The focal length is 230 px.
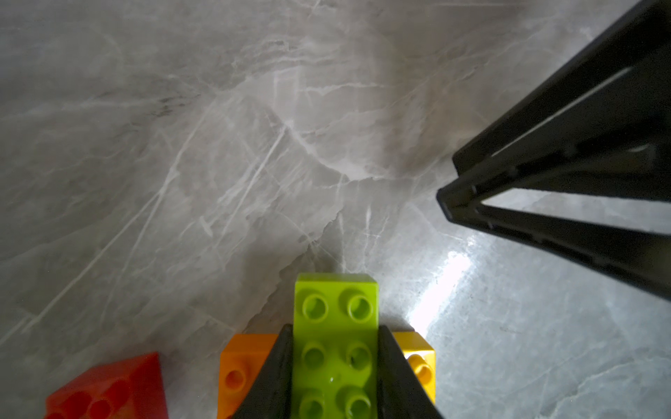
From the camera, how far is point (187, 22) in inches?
5.00

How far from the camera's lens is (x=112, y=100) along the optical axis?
0.396 ft

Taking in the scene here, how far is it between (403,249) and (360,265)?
25 millimetres

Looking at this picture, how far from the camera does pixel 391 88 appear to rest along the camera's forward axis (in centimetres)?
13.6

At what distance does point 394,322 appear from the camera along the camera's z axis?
12.8cm

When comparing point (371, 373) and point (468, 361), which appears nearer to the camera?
point (371, 373)

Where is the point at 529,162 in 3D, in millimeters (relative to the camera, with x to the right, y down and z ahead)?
(57, -12, 69)

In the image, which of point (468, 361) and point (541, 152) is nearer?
point (541, 152)

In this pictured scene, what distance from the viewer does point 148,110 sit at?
0.122 meters

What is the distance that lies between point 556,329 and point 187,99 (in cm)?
24.0

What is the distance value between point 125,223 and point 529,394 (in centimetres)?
23.5

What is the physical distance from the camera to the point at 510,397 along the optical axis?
0.434 feet

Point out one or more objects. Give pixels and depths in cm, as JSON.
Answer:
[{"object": "lime brick", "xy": [336, 304], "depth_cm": 8.6}]

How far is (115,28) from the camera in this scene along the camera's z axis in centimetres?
12.3

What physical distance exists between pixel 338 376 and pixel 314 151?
0.319 ft

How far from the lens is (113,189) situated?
0.118 m

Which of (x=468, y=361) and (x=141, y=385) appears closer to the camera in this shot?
(x=141, y=385)

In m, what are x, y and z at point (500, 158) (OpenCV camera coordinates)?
(0.053, -0.014, 0.074)
